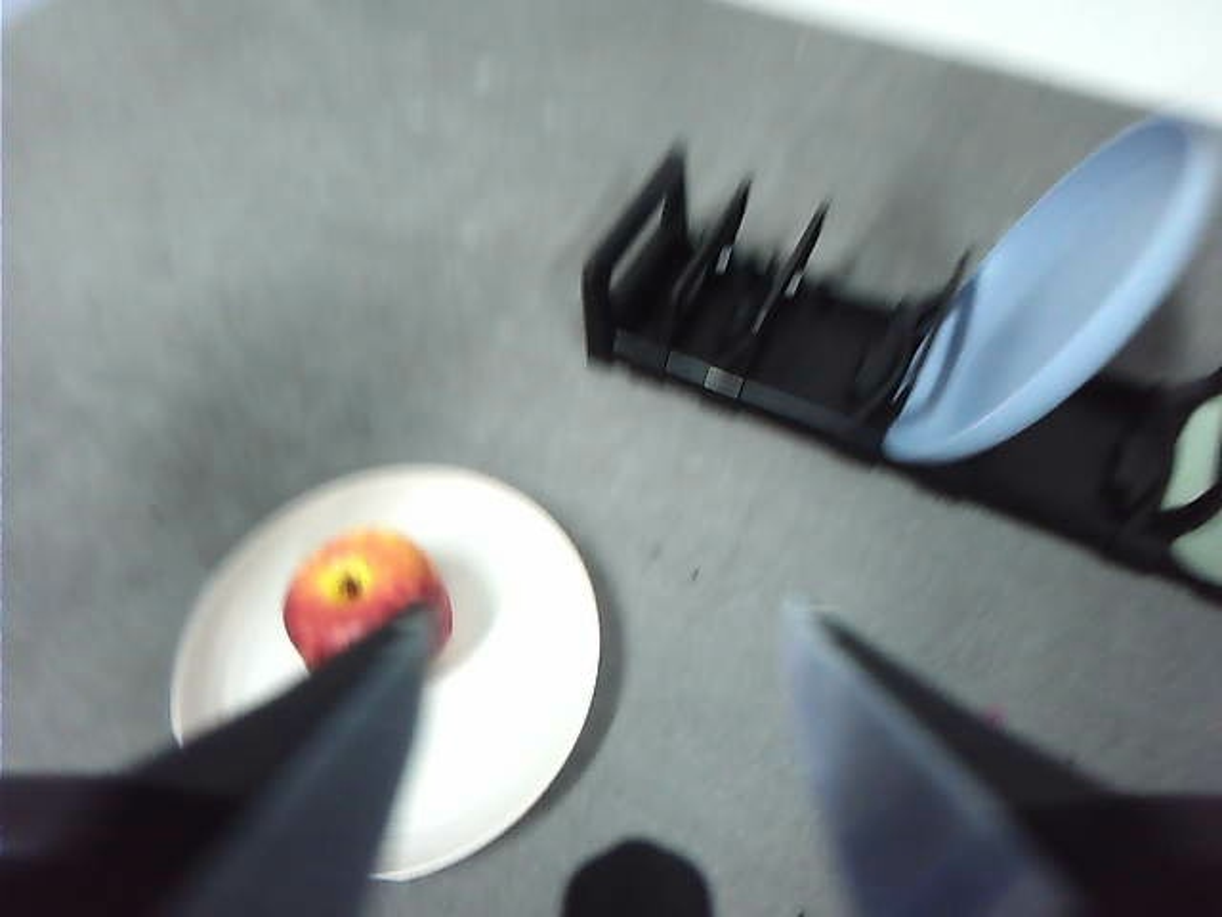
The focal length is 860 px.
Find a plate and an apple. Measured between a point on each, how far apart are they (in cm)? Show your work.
Plate: at (526, 669), depth ≈ 42.8 cm
Apple: at (365, 595), depth ≈ 37.8 cm
Offset across the image ≈ 7.9 cm
Depth offset = 42.8 - 37.8 = 5.0 cm
Straight-line distance = sqrt(offset across the image^2 + depth offset^2) = sqrt(7.9^2 + 5.0^2) = 9.3 cm
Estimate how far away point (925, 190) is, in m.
0.63
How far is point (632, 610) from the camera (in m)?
0.45
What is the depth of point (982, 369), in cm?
43.5
